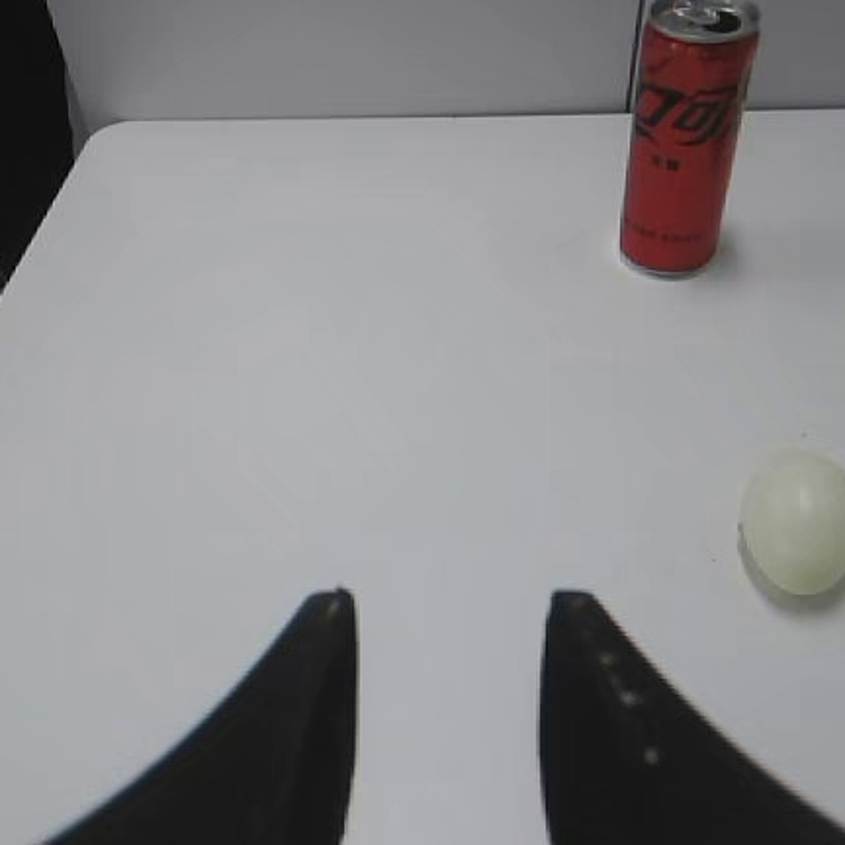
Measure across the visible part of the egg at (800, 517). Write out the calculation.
True span ≈ 6.2 cm
Edges: (800, 448), (800, 607)
Span in pixels = 607 − 448 = 159 px
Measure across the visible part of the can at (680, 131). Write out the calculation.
True span ≈ 5.1 cm
Edges: (632, 121), (735, 143)
Span in pixels = √((735 − 632)² + (143 − 121)²) = 105 px
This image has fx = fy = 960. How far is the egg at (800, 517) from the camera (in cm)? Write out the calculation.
Depth = focal length × true span / span in pixels = 960 × 6.2 / 159 = 37.4 cm
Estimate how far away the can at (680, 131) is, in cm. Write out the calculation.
Depth = focal length × true span / span in pixels = 960 × 5.1 / 105 = 46.6 cm
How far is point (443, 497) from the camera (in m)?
0.42
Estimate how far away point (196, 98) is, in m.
0.67
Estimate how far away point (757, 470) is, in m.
0.41
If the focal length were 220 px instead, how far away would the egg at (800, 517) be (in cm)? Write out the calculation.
Depth = focal length × true span / span in pixels = 220 × 6.2 / 159 = 8.6 cm
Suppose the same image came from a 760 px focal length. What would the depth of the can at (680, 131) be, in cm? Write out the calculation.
Depth = focal length × true span / span in pixels = 760 × 5.1 / 105 = 36.9 cm
